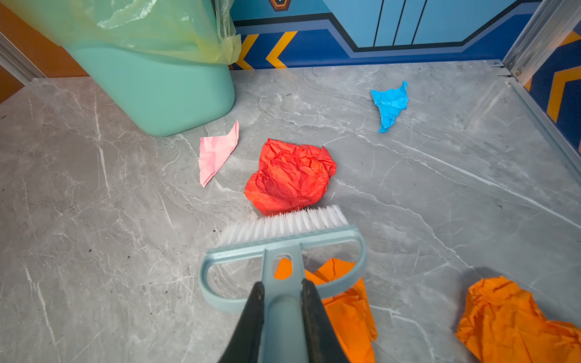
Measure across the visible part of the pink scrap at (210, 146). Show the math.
Real span ≈ 5.4 cm
Opposite edges: (200, 139), (227, 159)
Span in the image = sqrt((227 - 200)^2 + (159 - 139)^2) = 34 px
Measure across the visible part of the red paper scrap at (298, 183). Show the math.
Real span ≈ 8.8 cm
Opposite edges: (258, 166), (324, 194)
Span in the image = sqrt((324 - 258)^2 + (194 - 166)^2) = 72 px
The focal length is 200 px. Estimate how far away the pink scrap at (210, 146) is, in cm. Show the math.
Depth = focal length * real span / span in the image = 200 * 5.4 / 34 = 31.8 cm
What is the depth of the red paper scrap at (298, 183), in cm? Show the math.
Depth = focal length * real span / span in the image = 200 * 8.8 / 72 = 24.4 cm
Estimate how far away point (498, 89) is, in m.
0.334
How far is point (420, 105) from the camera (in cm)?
33.6
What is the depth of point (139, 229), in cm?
27.1
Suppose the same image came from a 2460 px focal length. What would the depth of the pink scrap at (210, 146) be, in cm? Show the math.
Depth = focal length * real span / span in the image = 2460 * 5.4 / 34 = 390.7 cm
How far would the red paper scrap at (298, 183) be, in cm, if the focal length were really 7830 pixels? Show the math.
Depth = focal length * real span / span in the image = 7830 * 8.8 / 72 = 957.0 cm
